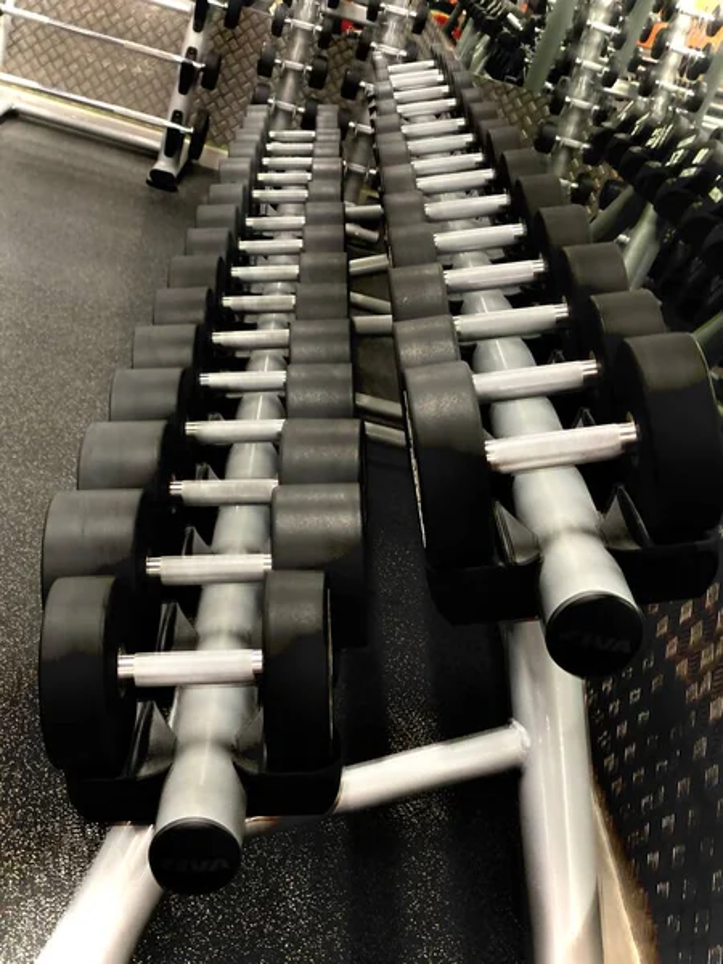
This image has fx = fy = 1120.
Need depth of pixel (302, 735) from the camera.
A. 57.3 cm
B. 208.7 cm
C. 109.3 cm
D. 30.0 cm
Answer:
C.
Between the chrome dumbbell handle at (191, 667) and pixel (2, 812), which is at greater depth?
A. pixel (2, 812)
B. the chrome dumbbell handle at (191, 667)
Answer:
A.
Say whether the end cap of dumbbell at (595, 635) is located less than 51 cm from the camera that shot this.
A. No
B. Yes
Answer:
A.
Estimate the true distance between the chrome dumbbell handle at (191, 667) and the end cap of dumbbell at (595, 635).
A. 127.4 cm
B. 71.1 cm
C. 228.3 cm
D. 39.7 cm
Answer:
D.
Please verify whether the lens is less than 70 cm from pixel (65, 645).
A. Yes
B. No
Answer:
B.
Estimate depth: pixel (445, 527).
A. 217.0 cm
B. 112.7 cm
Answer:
B.
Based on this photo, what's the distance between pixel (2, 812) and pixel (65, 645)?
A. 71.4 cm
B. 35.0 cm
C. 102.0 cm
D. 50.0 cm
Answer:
A.
